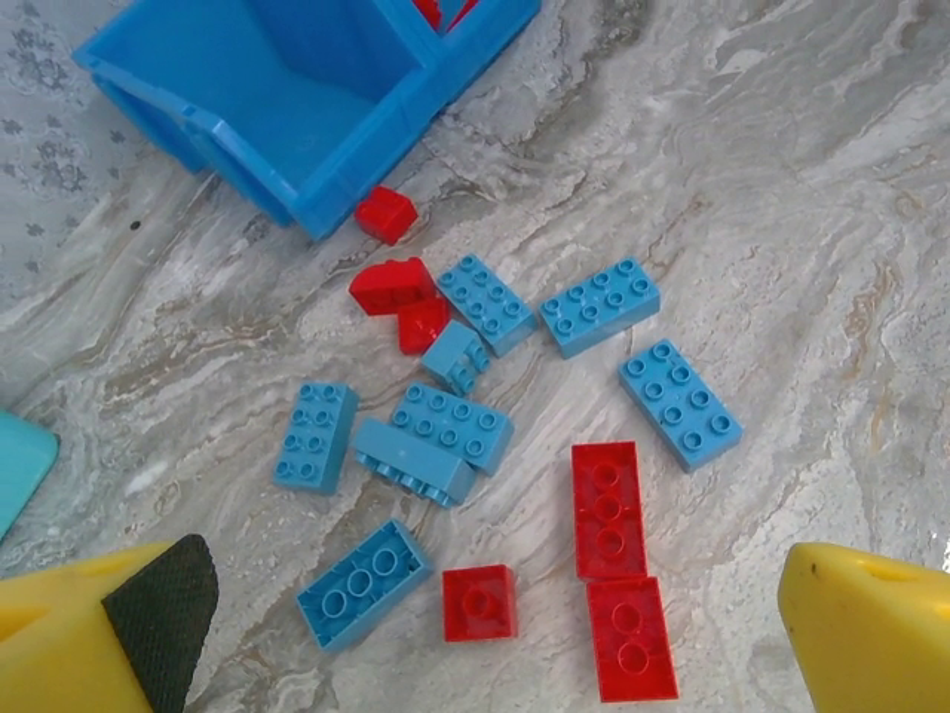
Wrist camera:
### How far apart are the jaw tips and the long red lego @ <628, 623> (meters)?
My estimate: 0.19 meters.

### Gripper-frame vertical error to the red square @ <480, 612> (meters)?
Move the gripper 0.15 meters down.

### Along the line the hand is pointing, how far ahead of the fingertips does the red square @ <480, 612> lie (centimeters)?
Around 13 centimeters to go.

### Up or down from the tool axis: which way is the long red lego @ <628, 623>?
You'd move down.

